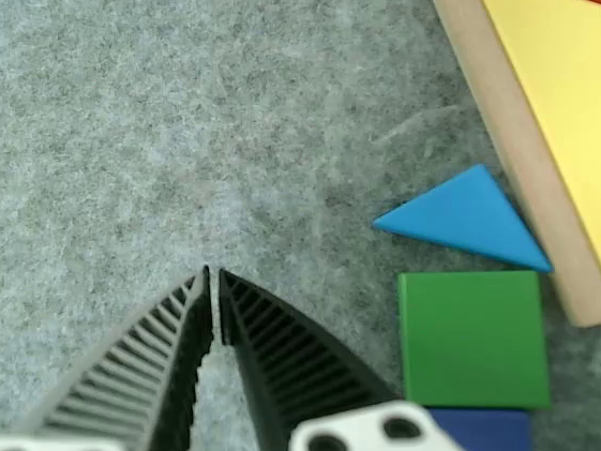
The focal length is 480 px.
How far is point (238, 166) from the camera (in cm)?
15.8
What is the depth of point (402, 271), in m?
0.141
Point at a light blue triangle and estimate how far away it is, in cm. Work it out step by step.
Location: (466, 222)
Opposite edges: (462, 249), (484, 165)
Size in the image = sqrt((484 - 462)^2 + (249 - 165)^2) = 87 px
Actual size ≈ 2.4 cm
Distance from the camera = focal length * actual size / size in the image = 480 * 2.4 / 87 = 13.2 cm
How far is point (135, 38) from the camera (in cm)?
17.4
